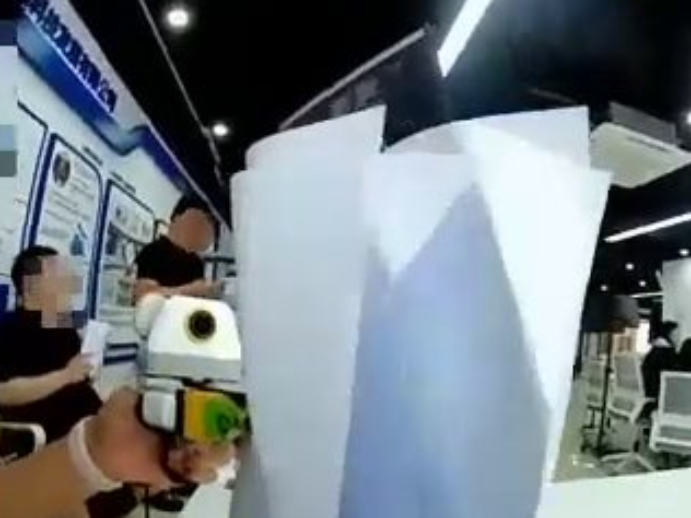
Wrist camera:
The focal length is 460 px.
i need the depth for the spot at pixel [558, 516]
About 56.2 cm.

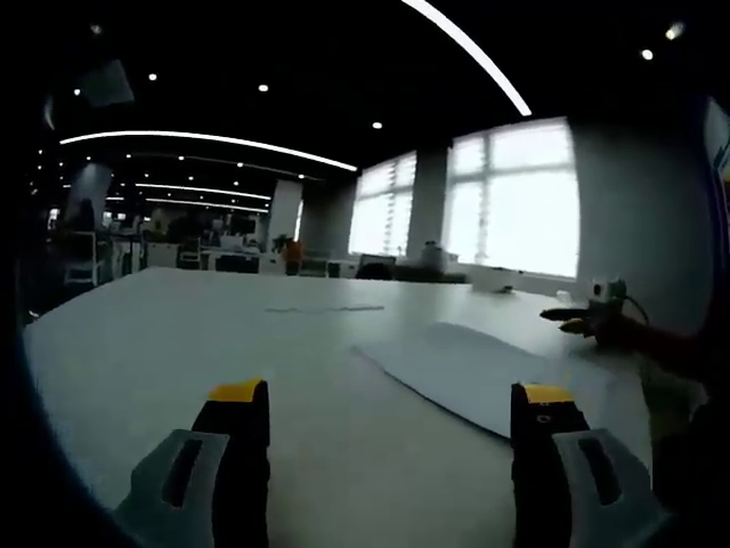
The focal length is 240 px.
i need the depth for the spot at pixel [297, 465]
About 10.9 cm.

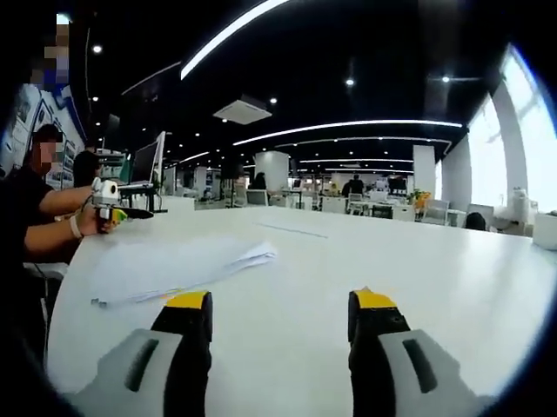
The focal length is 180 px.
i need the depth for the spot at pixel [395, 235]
About 47.3 cm.

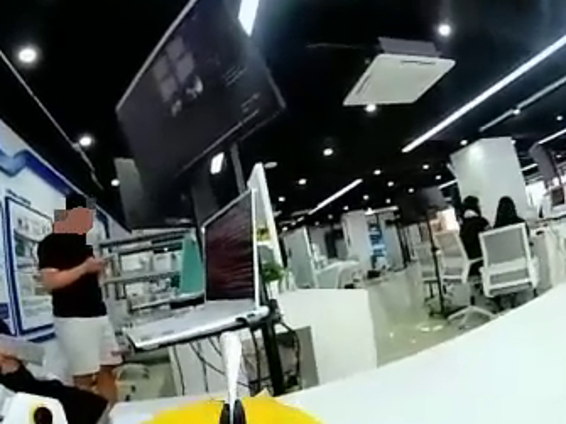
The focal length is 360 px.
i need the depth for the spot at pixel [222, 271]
About 85.7 cm.

